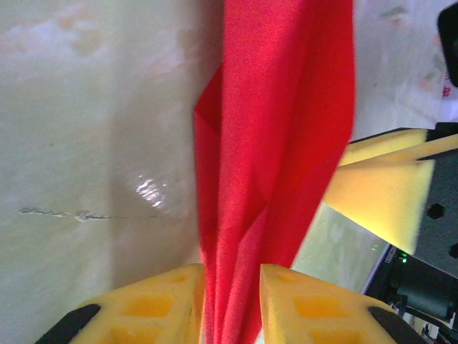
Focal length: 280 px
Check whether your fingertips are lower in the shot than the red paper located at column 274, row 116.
yes
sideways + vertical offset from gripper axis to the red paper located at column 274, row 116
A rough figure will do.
0.01 metres to the right and 0.04 metres up
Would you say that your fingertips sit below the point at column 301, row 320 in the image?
no
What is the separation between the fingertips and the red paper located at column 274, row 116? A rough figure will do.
0.05 metres
